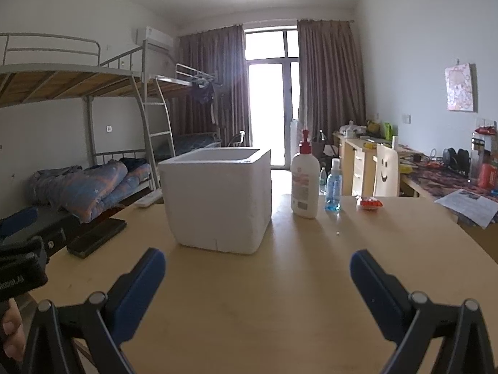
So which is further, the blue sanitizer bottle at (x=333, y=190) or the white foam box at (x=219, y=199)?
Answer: the blue sanitizer bottle
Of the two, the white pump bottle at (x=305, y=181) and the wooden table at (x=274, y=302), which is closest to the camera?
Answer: the wooden table
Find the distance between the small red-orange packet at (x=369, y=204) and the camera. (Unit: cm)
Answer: 50.6 centimetres
